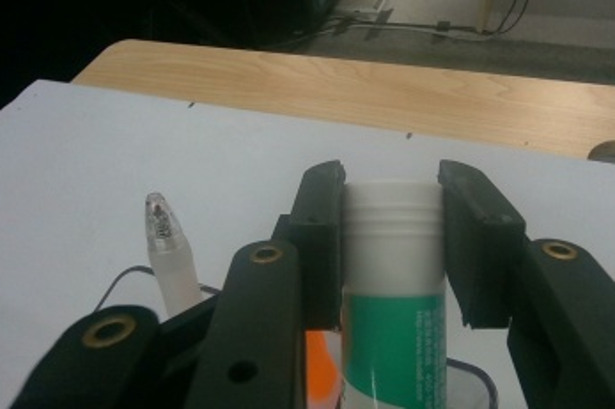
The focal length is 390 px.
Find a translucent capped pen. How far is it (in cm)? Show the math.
Pixel: (169, 250)
Endpoints: (149, 260), (188, 244)
Span in pixels = sqrt((188 - 149)^2 + (260 - 244)^2) = 42 px
Physical span ≈ 1.1 cm
Distance from the camera = focal length * physical span / span in pixels = 390 * 1.1 / 42 = 10.2 cm
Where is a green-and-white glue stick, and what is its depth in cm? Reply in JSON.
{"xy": [394, 324], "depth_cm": 8.6}
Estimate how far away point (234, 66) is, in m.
0.40
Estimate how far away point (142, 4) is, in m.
1.03
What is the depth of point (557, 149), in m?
0.29
